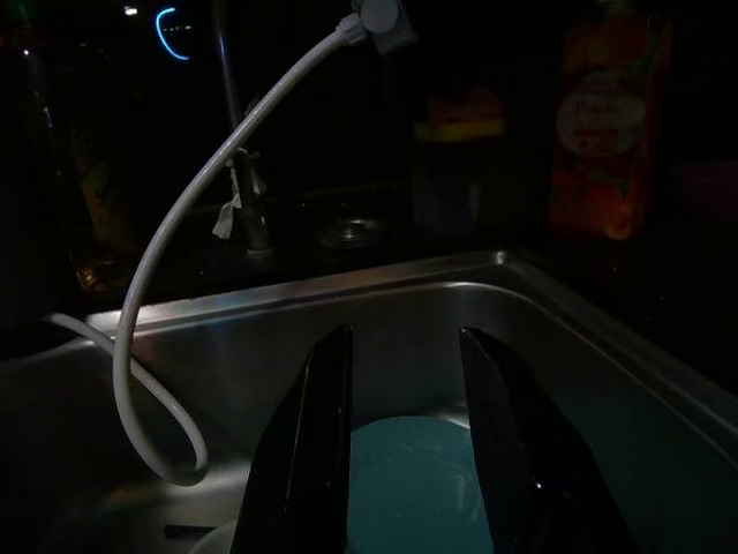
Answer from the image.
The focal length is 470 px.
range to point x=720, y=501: 26 cm
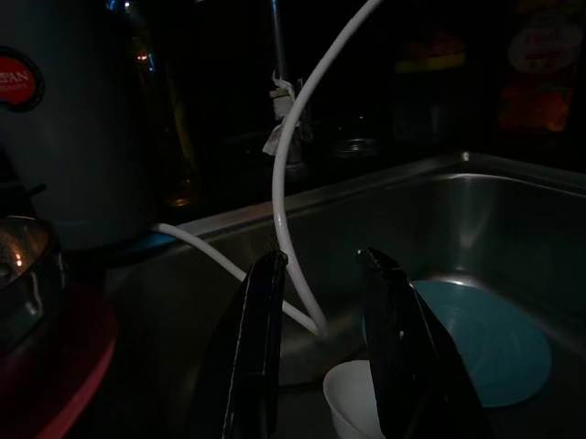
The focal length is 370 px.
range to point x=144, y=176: 38 cm
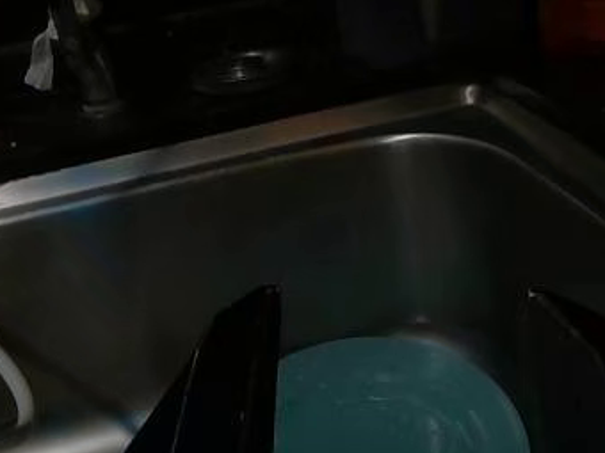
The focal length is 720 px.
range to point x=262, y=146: 48 cm
